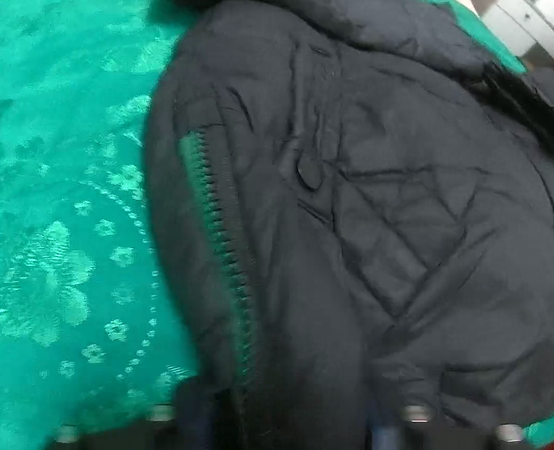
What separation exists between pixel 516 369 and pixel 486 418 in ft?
0.09

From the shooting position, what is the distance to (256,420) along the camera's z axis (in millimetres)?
74

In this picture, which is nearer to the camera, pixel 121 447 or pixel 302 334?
pixel 121 447

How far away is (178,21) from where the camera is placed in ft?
0.65

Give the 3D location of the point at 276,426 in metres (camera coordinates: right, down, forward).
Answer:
(0.000, 0.051, 0.071)

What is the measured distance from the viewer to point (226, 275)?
9.2 centimetres

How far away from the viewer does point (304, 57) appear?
16.5 cm

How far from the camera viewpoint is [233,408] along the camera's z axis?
0.256ft

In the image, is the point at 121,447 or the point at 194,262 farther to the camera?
the point at 194,262

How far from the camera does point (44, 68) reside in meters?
0.15

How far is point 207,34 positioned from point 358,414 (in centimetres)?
18.9

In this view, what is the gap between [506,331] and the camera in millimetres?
110

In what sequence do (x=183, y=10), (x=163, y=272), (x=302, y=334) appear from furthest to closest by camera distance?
(x=183, y=10) > (x=163, y=272) > (x=302, y=334)

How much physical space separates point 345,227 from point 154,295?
7.9cm

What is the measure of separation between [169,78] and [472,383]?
0.629 ft

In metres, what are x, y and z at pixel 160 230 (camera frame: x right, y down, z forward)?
(-0.043, 0.001, 0.116)

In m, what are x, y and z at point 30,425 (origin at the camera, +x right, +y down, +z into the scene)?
(-0.095, 0.070, 0.078)

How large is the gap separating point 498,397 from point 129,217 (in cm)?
17.8

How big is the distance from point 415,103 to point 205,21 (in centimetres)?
13.4

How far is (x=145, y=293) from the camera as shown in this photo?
0.12 meters

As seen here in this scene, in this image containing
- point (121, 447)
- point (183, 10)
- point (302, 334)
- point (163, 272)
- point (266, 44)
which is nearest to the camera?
point (121, 447)

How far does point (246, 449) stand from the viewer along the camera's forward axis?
73 mm

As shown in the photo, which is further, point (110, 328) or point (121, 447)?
point (110, 328)
